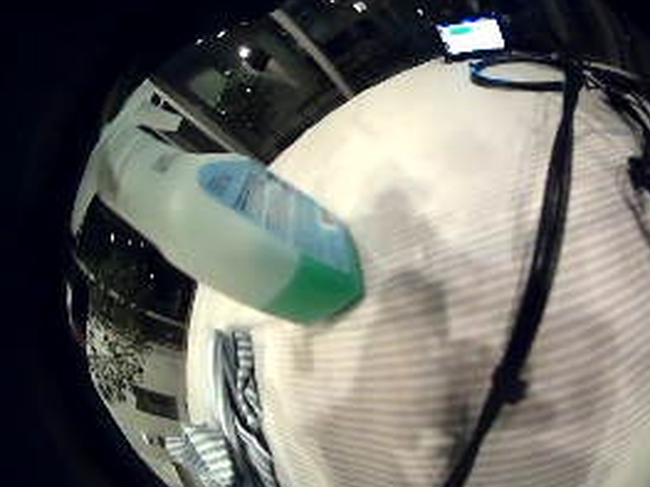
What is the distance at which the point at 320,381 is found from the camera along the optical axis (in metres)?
0.13

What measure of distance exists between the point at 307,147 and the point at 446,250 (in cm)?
37.2

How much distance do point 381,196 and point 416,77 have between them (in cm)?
28.1

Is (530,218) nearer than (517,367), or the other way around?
(517,367)

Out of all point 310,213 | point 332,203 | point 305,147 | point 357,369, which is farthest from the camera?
point 305,147

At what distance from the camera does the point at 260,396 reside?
0.17m

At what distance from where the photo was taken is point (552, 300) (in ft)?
0.17

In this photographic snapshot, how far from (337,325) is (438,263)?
0.275 feet

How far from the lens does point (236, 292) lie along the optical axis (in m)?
0.11

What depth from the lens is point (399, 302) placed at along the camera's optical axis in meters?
0.12

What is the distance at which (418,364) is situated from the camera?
8.9 cm

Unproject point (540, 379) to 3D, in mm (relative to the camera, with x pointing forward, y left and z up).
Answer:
(39, -92, -65)

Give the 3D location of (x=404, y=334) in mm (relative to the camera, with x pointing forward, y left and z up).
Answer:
(104, -44, -54)

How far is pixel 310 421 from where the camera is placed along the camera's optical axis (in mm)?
118

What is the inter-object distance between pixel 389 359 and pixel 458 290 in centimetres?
5.8

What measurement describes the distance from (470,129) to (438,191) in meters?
0.08

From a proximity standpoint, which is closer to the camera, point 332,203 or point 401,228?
point 401,228

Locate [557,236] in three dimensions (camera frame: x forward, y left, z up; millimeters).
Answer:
(53, -113, 6)

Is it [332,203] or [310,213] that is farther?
[332,203]

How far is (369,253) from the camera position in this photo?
15.1 centimetres

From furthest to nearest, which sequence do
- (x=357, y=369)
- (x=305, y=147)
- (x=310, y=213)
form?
(x=305, y=147) → (x=310, y=213) → (x=357, y=369)

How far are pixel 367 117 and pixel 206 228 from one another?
0.970ft

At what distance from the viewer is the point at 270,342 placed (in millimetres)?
192
